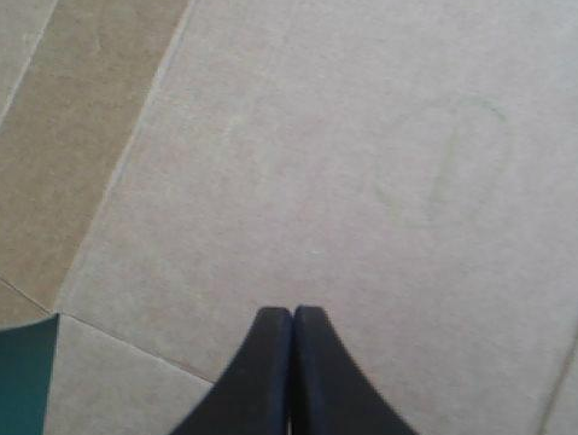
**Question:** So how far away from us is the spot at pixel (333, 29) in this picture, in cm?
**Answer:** About 24.0 cm

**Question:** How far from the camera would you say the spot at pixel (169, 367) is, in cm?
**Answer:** About 23.0 cm

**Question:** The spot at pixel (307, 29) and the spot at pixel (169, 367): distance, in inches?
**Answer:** About 5.7 in

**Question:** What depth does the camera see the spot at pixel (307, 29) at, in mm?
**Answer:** About 241 mm

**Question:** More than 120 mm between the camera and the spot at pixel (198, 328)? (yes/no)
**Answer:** Yes

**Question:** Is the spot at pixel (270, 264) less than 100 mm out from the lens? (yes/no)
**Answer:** No

